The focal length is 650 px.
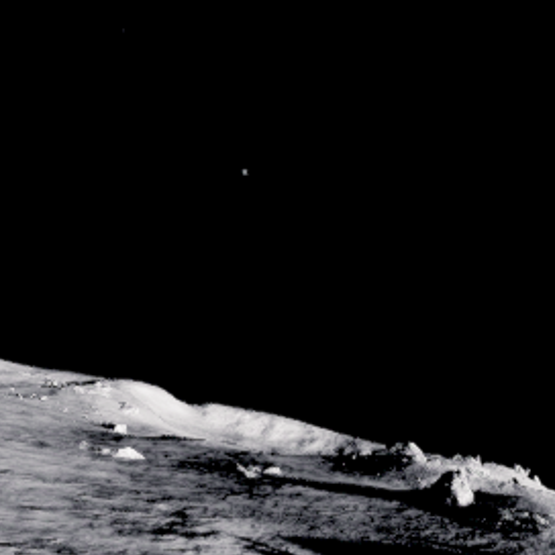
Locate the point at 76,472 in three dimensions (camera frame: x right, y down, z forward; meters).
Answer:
(-15.89, 15.64, 48.12)

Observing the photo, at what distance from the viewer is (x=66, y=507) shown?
32.5 metres

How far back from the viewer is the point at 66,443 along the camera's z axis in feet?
233

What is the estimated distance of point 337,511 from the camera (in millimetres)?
53364

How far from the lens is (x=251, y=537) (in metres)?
37.0

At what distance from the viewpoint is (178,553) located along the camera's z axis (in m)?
28.2

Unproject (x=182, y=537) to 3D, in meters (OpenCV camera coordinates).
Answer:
(-5.05, 13.97, 32.42)

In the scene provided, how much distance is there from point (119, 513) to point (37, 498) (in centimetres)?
479

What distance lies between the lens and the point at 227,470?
71.5 meters

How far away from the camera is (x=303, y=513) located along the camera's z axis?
164 ft

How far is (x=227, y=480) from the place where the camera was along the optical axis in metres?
63.6

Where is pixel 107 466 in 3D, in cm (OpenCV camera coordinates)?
(-1618, 1821, 5813)

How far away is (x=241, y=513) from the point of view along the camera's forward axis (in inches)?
1797
